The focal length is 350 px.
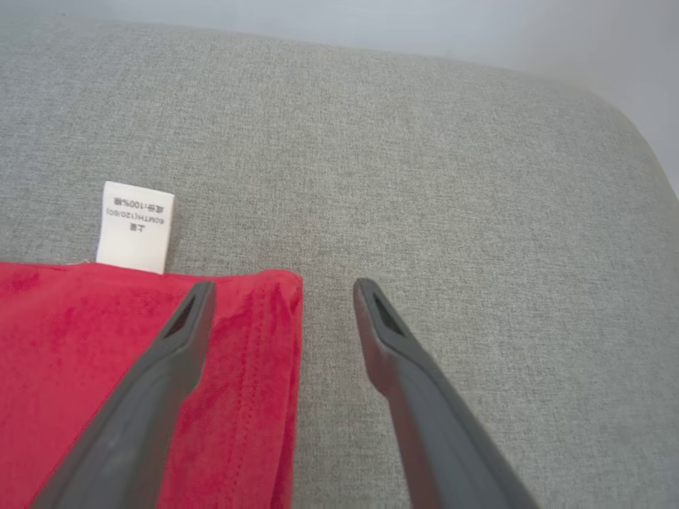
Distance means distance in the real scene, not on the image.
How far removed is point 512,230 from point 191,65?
0.205 metres

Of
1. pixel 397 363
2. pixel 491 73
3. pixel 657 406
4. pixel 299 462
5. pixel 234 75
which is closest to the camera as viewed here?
pixel 397 363

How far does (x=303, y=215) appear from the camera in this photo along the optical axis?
0.543ft

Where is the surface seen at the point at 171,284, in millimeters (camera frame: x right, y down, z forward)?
(-66, 12, 129)

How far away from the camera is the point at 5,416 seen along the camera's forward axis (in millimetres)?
95

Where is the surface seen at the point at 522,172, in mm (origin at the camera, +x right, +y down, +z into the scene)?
(106, -47, 219)

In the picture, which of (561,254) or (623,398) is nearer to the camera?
(623,398)

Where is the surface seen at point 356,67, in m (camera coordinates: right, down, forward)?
(0.010, -0.122, 0.237)

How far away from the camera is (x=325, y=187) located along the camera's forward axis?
0.176 meters

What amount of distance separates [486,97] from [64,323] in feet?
0.905

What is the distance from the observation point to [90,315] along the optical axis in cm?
11.5

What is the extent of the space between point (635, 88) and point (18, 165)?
59.6 cm

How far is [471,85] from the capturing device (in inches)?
10.08

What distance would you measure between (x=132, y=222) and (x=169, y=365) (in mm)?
76

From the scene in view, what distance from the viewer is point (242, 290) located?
0.454 ft

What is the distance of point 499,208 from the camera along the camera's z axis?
0.654ft

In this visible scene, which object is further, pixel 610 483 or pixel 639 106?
pixel 639 106

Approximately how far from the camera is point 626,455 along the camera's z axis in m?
0.153

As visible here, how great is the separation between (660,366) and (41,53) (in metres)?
0.375

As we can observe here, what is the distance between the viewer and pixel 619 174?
9.72 inches

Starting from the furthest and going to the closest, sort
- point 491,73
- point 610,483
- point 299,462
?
point 491,73, point 610,483, point 299,462

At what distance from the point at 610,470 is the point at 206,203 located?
0.691 ft

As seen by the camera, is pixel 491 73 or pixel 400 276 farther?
pixel 491 73
